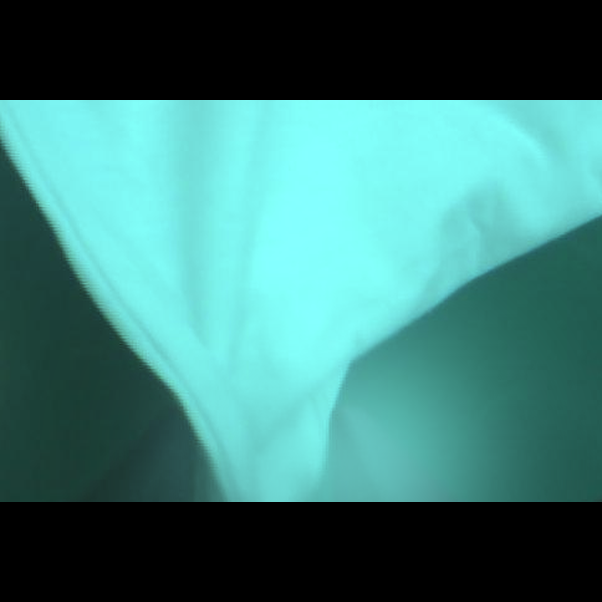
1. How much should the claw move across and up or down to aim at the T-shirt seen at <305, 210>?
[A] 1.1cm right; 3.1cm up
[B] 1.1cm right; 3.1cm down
[A] 1.1cm right; 3.1cm up
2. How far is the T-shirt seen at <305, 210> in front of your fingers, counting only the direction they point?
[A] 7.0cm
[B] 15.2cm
[A] 7.0cm
